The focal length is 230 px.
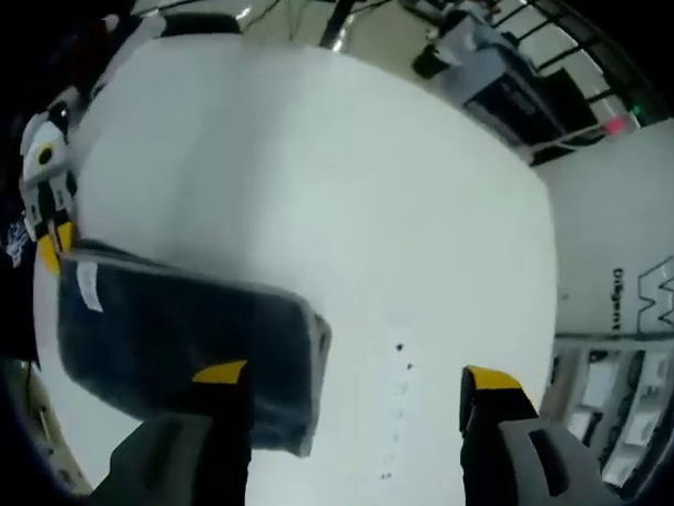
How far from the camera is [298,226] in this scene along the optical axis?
0.251m

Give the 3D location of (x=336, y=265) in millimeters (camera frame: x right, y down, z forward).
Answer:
(-1, 14, 258)

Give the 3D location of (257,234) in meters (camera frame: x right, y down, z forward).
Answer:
(-0.083, -0.019, 0.236)

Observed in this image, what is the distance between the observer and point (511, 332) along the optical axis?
1.161 ft

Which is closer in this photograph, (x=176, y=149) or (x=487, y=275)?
(x=176, y=149)

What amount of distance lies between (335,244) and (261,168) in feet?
0.405

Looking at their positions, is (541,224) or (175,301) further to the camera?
(541,224)

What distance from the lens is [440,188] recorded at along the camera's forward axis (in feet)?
1.087

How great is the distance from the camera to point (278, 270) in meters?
0.238

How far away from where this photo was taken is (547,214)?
1.630ft

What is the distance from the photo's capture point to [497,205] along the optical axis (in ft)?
1.259

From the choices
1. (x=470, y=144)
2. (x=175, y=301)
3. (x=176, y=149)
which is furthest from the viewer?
(x=470, y=144)

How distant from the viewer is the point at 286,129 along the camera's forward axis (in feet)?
0.863

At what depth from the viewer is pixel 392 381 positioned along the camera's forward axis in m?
0.259

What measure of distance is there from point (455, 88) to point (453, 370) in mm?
2085

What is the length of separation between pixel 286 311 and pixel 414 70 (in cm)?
223.8

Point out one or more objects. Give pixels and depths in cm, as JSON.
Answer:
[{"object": "folded grey towel", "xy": [186, 340], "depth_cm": 16.7}, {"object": "white bench", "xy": [314, 173], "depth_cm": 26.6}]

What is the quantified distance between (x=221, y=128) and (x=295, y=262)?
194 mm
